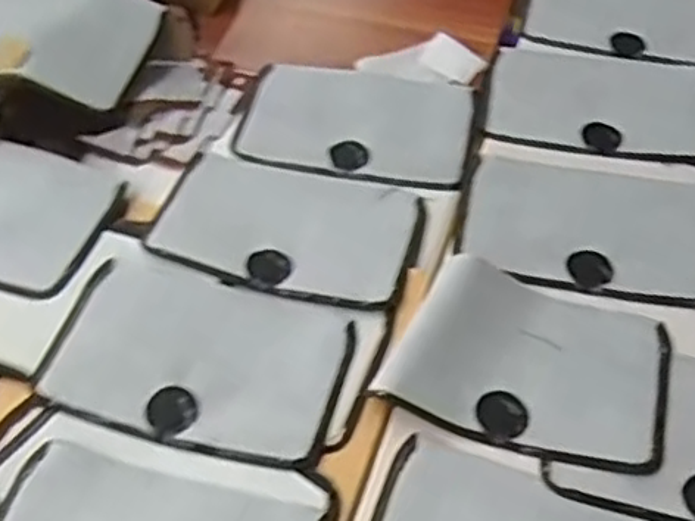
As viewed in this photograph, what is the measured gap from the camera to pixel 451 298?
0.671 m

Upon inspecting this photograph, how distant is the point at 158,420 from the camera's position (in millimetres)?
619

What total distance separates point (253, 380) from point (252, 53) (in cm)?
40.8

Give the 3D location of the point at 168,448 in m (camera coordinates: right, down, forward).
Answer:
(-0.126, 0.132, 0.606)

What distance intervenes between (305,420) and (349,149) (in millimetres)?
277

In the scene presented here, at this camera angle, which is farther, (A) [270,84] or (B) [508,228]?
(A) [270,84]

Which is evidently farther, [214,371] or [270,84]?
[270,84]

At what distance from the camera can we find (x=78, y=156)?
78.0cm

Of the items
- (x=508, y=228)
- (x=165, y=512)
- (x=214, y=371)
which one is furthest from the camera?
(x=508, y=228)

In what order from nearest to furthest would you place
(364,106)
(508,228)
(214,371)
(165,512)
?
(165,512), (214,371), (508,228), (364,106)

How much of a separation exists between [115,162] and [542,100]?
40.5 centimetres

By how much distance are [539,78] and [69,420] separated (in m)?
0.542

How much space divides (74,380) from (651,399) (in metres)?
0.421

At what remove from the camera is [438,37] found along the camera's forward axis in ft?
2.847

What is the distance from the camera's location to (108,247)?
707 millimetres

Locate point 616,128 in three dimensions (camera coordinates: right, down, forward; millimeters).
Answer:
(249, -122, 807)

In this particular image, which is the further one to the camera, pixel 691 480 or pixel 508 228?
pixel 508 228

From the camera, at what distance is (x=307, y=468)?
596 mm

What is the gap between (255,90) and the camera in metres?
0.837

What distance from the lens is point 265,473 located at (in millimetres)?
590

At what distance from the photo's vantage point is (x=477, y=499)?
0.585 metres

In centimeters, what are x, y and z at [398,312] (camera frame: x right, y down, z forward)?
(4.0, 4.1, 67.9)

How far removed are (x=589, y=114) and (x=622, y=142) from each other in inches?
1.65
